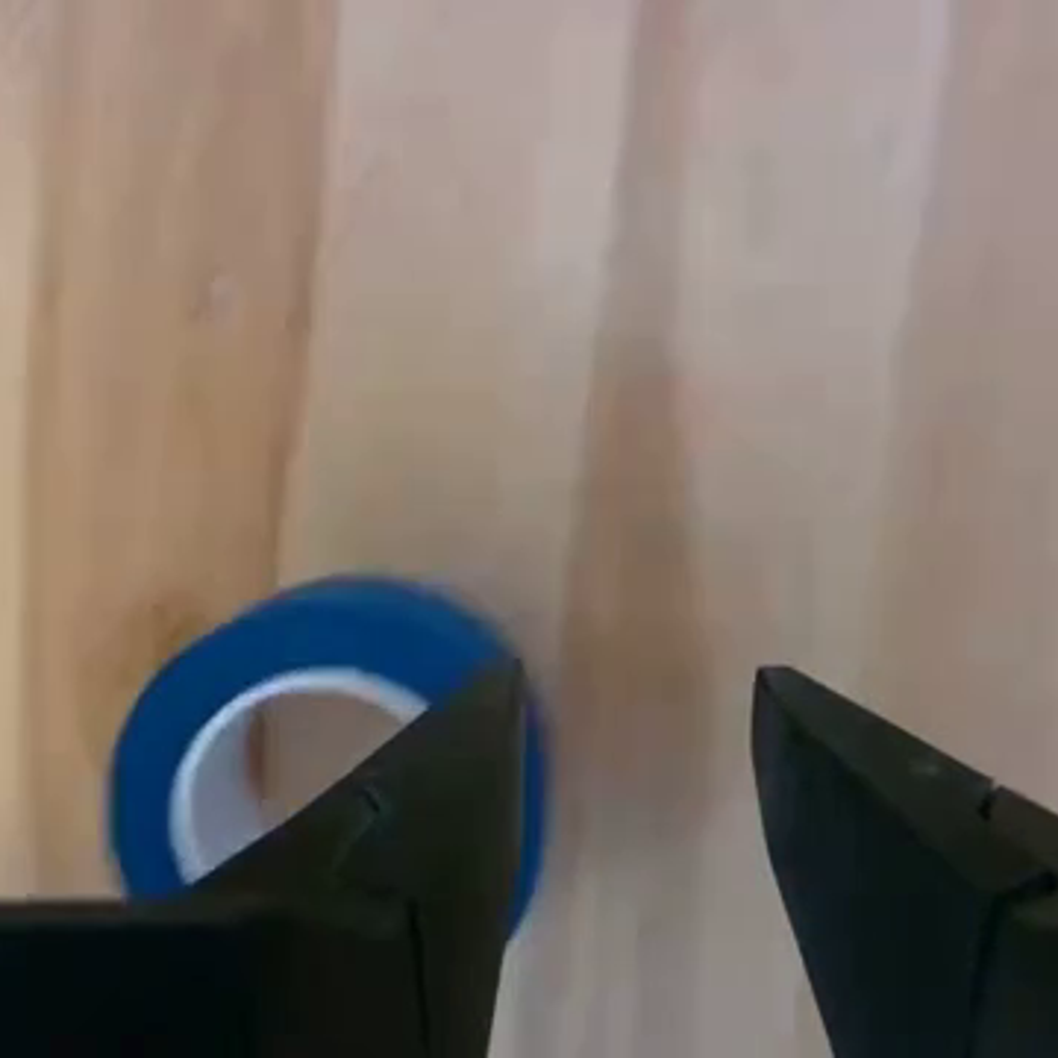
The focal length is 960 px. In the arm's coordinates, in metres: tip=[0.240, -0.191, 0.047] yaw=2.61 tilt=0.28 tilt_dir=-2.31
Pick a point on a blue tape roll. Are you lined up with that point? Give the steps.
Blue tape roll: pixel (377, 627)
Going straight down, the gripper lands at: (598, 634)
Gap right in the image ≈ -0.032 m
Gap up in the image ≈ 0.005 m
Image right, in the arm's axes = (cos(yaw), sin(yaw)) = (cos(2.61), sin(2.61)) = (-0.862, 0.507)
Image up, in the arm's axes = (-sin(yaw), cos(yaw)) = (-0.507, -0.862)
Move = gap right · image right + gap up · image up = -0.032 · (-0.862, 0.507) + 0.005 · (-0.507, -0.862) = (0.025, -0.021) m
New position = tip + move = (0.240, -0.191) + (0.025, -0.021) = (0.265, -0.212) m
Length of the move = √(0.025² + (-0.021)²) = 0.033 m
Lined up (within 0.02 m)? 0.033 ≥ 0.02, so no
